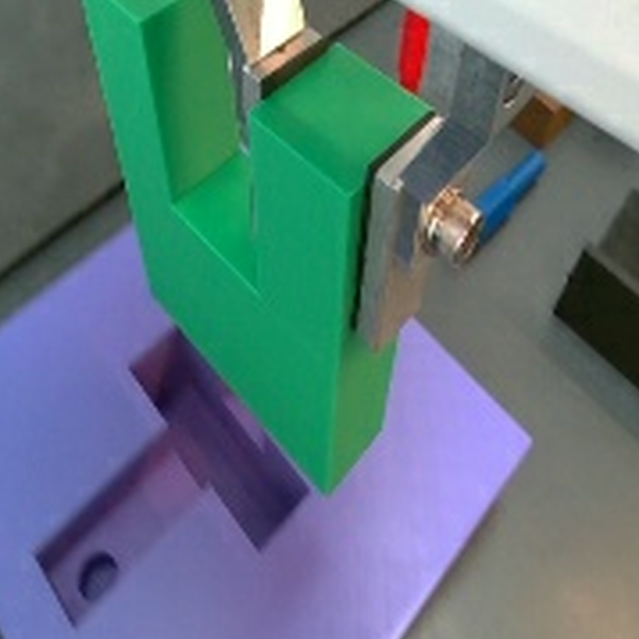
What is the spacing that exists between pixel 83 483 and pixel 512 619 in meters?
0.23

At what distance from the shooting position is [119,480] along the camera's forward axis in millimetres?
263

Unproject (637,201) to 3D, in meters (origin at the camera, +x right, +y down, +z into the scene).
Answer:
(0.224, -0.062, 0.407)

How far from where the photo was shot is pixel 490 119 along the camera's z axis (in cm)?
10.0

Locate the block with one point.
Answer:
[244, 255]

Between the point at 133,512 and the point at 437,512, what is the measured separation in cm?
14.9

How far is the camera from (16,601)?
0.23 metres

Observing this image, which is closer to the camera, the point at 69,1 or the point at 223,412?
the point at 223,412

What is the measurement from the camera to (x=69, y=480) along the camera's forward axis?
0.840 feet

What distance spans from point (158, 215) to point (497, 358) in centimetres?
25.7

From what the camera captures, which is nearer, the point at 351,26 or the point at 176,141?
the point at 176,141

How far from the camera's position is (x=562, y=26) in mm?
67

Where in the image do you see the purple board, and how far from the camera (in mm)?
(390,505), 263 mm

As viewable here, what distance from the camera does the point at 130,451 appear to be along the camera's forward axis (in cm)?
26.5

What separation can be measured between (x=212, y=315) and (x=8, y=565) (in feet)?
0.44

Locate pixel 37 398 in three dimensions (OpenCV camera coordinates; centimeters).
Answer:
(-14.3, 3.0, 27.5)

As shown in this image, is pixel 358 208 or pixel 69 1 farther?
pixel 69 1

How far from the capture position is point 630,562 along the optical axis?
315 millimetres

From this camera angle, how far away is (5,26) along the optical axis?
368 millimetres
